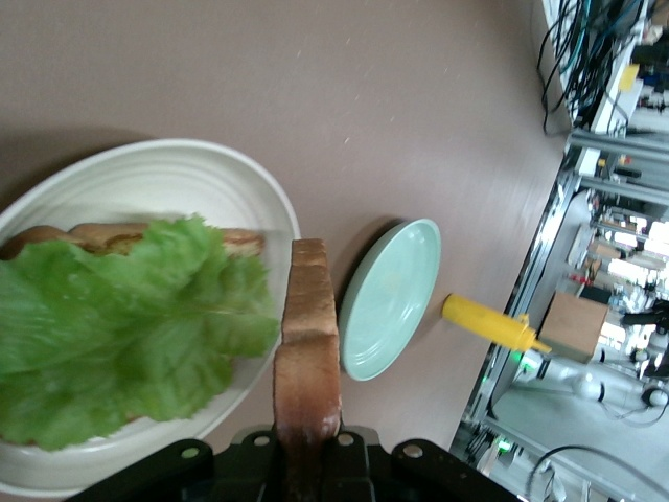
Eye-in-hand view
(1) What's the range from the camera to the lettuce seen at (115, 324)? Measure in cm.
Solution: 17.8
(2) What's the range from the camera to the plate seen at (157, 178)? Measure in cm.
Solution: 20.5
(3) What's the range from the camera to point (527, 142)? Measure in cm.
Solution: 81.0
